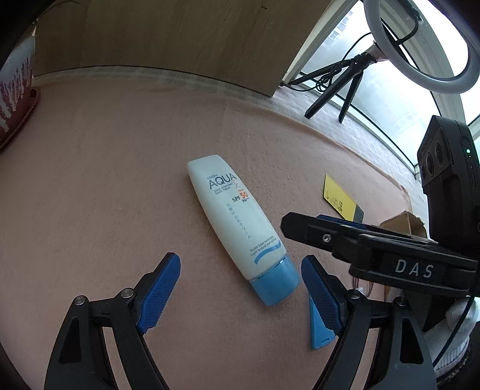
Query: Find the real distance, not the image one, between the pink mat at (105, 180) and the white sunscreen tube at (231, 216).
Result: 12.0 cm
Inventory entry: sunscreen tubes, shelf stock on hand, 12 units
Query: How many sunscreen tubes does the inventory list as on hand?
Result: 12 units
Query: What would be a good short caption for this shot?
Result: Gripper approaching a blue-capped white tube
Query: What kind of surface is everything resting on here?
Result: A plain, pinkish-beige surface
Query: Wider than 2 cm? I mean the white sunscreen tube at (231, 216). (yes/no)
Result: yes
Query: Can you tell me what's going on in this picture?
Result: A black gripper with blue fingertips reaches in from the bottom edge toward a white tube with a blue cap lying on a pinkish surface. A yellow item and a blue item lie off to the right, partly hidden by the gripper's camera. In the background, a black tripod and a pale ring stand near a bright window.
